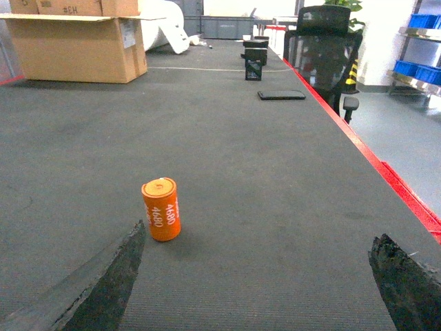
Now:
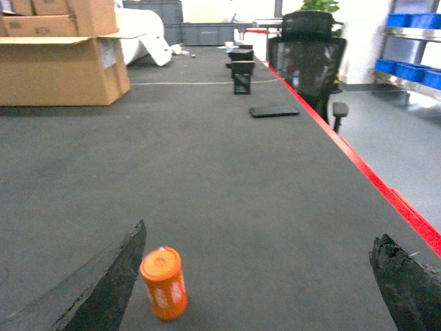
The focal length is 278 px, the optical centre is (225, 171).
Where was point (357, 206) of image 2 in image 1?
[347, 172]
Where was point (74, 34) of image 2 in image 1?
[98, 13]
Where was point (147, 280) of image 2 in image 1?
[146, 198]
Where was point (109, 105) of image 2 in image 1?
[127, 83]
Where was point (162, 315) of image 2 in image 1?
[157, 236]
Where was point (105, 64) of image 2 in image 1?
[125, 44]
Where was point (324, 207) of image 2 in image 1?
[315, 171]
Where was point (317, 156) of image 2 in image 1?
[316, 133]
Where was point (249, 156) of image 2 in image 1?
[252, 129]
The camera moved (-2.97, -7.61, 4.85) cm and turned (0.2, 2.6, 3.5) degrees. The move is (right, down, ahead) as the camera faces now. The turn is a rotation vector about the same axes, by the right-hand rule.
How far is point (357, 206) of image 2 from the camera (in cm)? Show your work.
Match in image 1: (347, 172)
Lens distortion: small
With the camera's turn undone = (347, 172) rotated by (-0.2, -2.6, -3.5) degrees = (332, 166)
Parallax in y = 166 - 206 = -40 px
Pixels from centre = 166 - 171 = -5 px
Depth = (focal length * move down - pixels from centre * move ahead) / parallax = (278 * (-7.61) - (-5) * 4.85) / (-40) = (-2115.58 - (-24.25)) / (-40) = -2091.33 / (-40) = 52.3 cm
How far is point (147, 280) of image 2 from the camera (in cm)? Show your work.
Match in image 1: (146, 198)
Lens distortion: small
With the camera's turn undone = (146, 198) rotated by (-0.2, -2.6, -3.5) degrees = (134, 205)
Parallax in y = 205 - 280 = -75 px
Pixels from centre = 205 - 171 = 34 px
Depth = (focal length * move down - pixels from centre * move ahead) / parallax = (278 * (-7.61) - 34 * 4.85) / (-75) = (-2115.58 - 164.9) / (-75) = -2280.48 / (-75) = 30.4 cm
